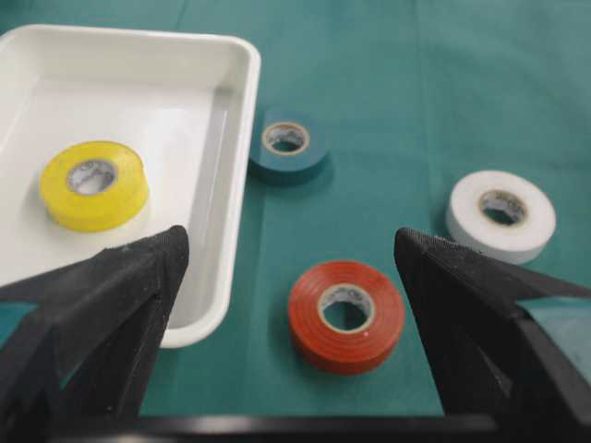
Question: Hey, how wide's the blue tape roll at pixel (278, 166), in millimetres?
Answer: 55 mm

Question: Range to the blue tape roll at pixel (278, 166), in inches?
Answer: 17.7 in

